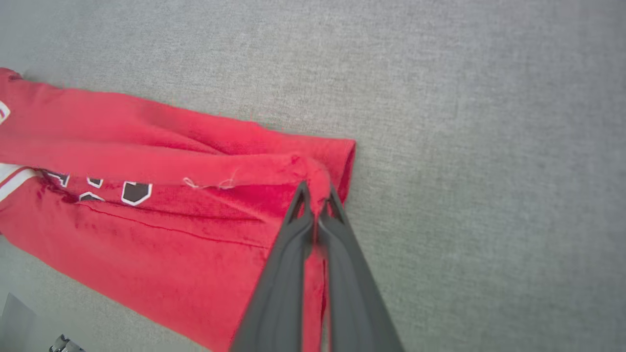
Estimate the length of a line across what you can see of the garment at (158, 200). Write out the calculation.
Actual span ≈ 15.9 cm
Edge pixels: (136, 311), (178, 108)
Span in pixels = sqrt((178 - 136)^2 + (311 - 108)^2) = 207 px
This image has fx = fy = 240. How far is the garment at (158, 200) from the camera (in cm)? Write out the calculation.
Depth = focal length * actual span / span in pixels = 240 * 15.9 / 207 = 18.4 cm
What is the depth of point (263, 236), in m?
0.15
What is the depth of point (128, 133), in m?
0.19
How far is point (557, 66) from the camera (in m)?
0.13
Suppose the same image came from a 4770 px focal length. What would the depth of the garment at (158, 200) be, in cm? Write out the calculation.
Depth = focal length * actual span / span in pixels = 4770 * 15.9 / 207 = 366.4 cm
